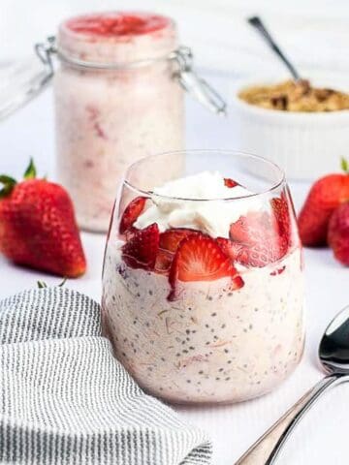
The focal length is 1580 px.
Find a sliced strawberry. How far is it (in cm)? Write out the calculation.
Location: (201, 263)
Opposite edges: (173, 262), (233, 265)
Size in the image = sqrt((233 - 173)^2 + (265 - 262)^2) = 60 px
Real size: about 2.4 cm
Distance from the camera = focal length * real size / size in the image = 1580 * 2.4 / 60 = 63.2 cm
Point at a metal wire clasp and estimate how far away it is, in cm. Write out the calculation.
Location: (196, 81)
Opposite edges: (173, 51), (221, 113)
Size in the image = sqrt((221 - 173)^2 + (113 - 51)^2) = 78 px
Real size: about 4.2 cm
Distance from the camera = focal length * real size / size in the image = 1580 * 4.2 / 78 = 85.1 cm
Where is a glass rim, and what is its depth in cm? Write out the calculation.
Location: (207, 150)
Opposite edges: (124, 175), (285, 175)
Size in the image = 285 - 124 = 161 px
Real size: about 6.7 cm
Distance from the camera = focal length * real size / size in the image = 1580 * 6.7 / 161 = 65.8 cm
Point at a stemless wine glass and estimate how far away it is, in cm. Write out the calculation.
Location: (204, 276)
Opposite edges: (198, 150), (211, 402)
Size in the image = sqrt((211 - 198)^2 + (402 - 150)^2) = 252 px
Real size: about 10.3 cm
Distance from the camera = focal length * real size / size in the image = 1580 * 10.3 / 252 = 64.6 cm
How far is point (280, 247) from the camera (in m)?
0.648
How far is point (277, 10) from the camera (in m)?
1.195
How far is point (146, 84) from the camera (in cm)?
83.3
